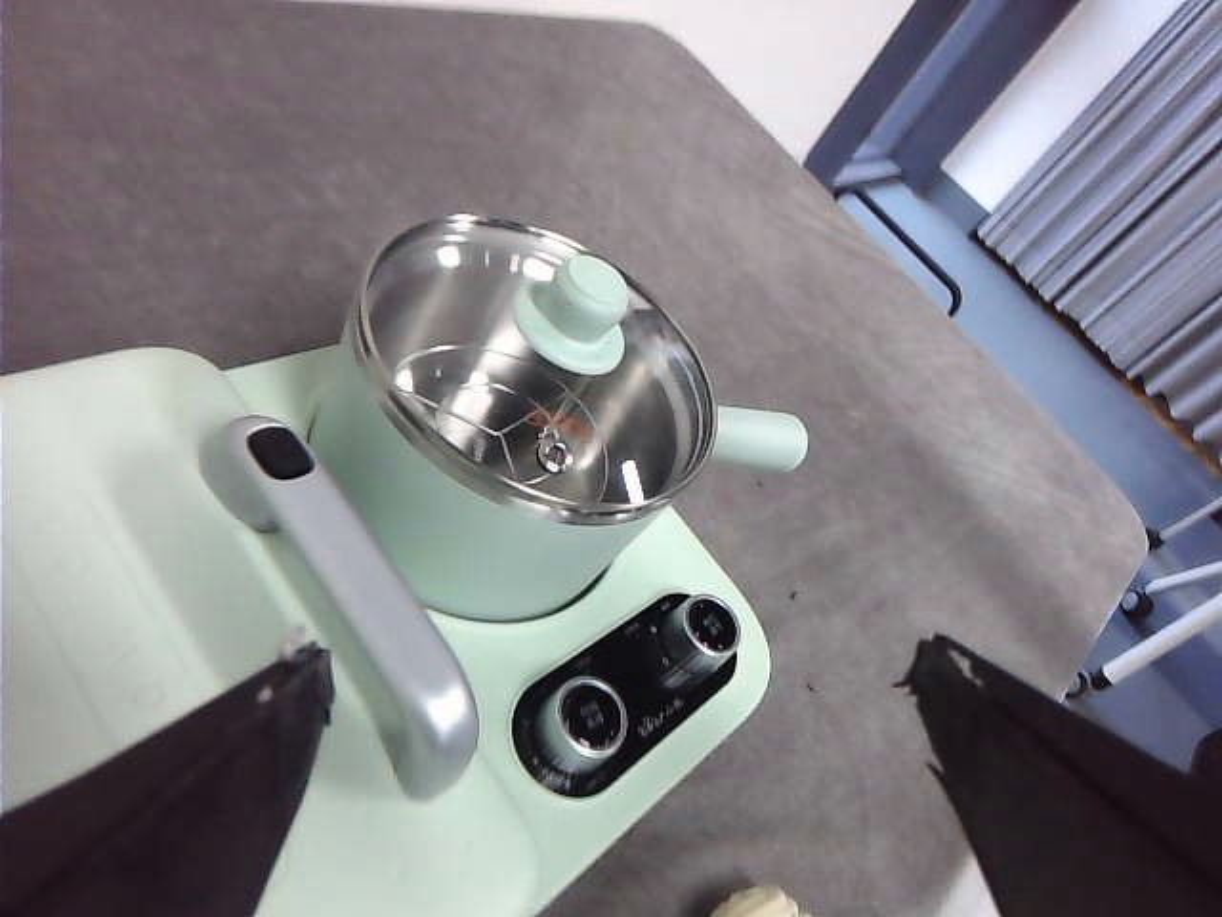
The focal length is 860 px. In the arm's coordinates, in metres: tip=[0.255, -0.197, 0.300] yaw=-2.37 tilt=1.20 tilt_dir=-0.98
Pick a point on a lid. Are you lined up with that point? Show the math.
Lid: at (524, 363)
Where the gripper would land if lowered vertically: below the picture
Error right in the picture ≈ 0.006 m
Error up in the picture ≈ 0.208 m
Picture right, in the arm's axes = (cos(yaw), sin(yaw)) = (cos(-2.37), sin(-2.37)) = (-0.717, -0.697)
Picture up, in the arm's axes = (-sin(yaw), cos(yaw)) = (0.697, -0.717)
Move = error right · picture right + error up · picture up = 0.006 · (-0.717, -0.697) + 0.208 · (0.697, -0.717) = (0.141, -0.153) m
Target = tip + move = (0.255, -0.197) + (0.141, -0.153) = (0.396, -0.350) m
Distance to move = √(0.141² + (-0.153)²) = 0.208 m
Lined up (within 0.02 m)? 0.208 ≥ 0.02, so no
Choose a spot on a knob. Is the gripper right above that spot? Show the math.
Knob: at (583, 717)
Where the gripper would land if lowered vertically: below the picture
Error right in the picture ≈ 0.068 m
Error up in the picture ≈ 0.110 m
Picture right, in the arm's axes = (cos(yaw), sin(yaw)) = (cos(-2.37), sin(-2.37)) = (-0.717, -0.697)
Picture up, in the arm's axes = (-sin(yaw), cos(yaw)) = (0.697, -0.717)
Move = error right · picture right + error up · picture up = 0.068 · (-0.717, -0.697) + 0.110 · (0.697, -0.717) = (0.028, -0.126) m
Target = tip + move = (0.255, -0.197) + (0.028, -0.126) = (0.283, -0.323) m
Distance to move = √(0.028² + (-0.126)²) = 0.129 m
Lined up (within 0.02 m)? 0.129 ≥ 0.02, so no
